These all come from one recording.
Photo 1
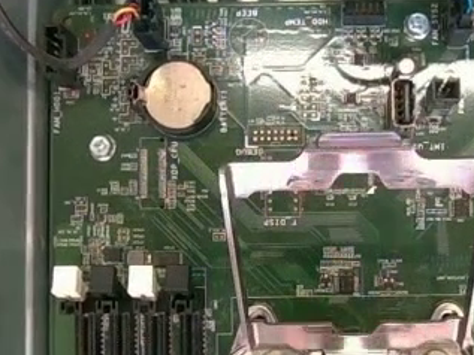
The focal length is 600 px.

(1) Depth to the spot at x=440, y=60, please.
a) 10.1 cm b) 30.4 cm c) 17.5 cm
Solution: c
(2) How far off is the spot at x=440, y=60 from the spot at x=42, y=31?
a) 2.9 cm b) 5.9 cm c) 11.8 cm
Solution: c
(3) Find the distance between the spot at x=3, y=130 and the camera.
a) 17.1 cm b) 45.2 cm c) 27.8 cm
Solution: a
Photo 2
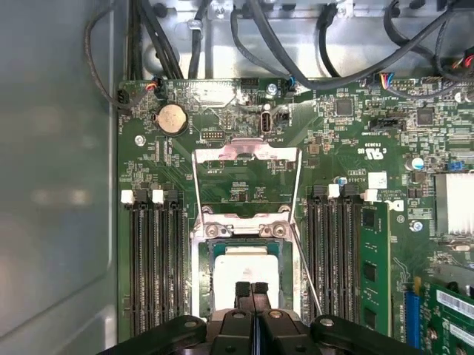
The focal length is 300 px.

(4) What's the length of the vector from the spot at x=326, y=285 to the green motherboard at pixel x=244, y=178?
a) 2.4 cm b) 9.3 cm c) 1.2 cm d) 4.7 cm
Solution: b
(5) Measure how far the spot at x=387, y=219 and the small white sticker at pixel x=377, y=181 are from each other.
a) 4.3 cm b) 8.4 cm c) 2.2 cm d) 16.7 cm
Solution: a
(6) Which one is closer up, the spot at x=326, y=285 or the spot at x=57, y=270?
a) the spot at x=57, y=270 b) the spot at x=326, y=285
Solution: a
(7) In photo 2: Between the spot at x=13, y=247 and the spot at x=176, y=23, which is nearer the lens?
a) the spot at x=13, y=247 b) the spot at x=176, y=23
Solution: a
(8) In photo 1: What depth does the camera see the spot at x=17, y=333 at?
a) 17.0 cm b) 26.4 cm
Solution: a
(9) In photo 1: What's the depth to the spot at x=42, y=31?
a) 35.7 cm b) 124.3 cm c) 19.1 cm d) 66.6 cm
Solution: c
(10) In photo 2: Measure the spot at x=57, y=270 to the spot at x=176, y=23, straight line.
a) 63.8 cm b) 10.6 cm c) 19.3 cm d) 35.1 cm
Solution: c
